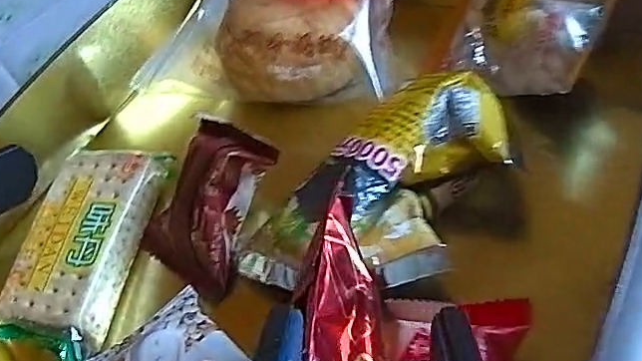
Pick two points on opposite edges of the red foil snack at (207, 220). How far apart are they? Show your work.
True span ≈ 6.3 cm
Endpoints: (179, 276), (251, 133)
Span in the image = √((251 − 179)² + (276 − 133)²) = 160 px
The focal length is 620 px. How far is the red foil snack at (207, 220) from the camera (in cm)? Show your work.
Depth = focal length × true span / span in the image = 620 × 6.3 / 160 = 24.4 cm
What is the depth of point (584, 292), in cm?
19.3
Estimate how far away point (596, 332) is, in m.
0.18
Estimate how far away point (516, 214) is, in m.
0.22
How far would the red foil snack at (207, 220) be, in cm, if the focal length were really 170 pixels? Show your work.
Depth = focal length × true span / span in the image = 170 × 6.3 / 160 = 6.7 cm
